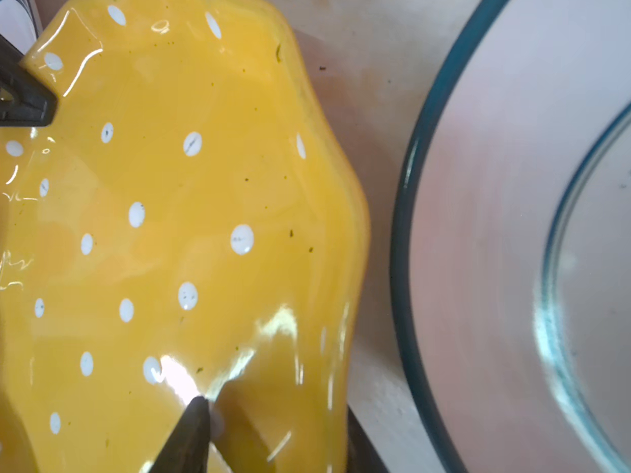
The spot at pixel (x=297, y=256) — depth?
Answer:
4 inches or so.
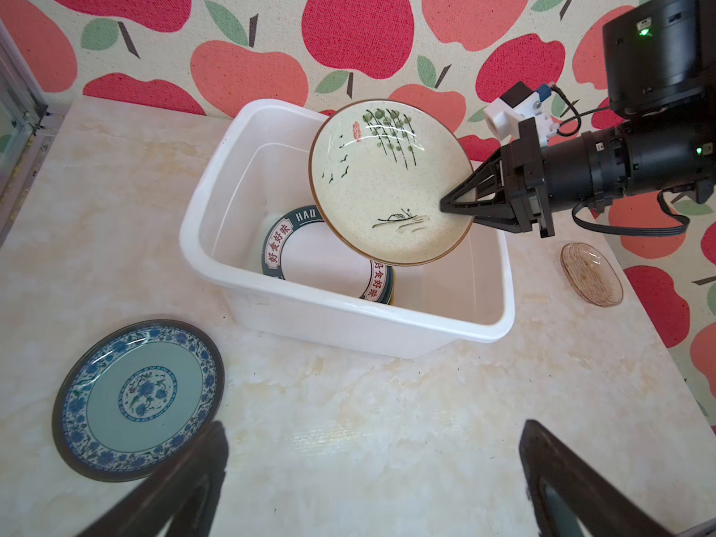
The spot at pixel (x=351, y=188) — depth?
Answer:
12 inches or so.
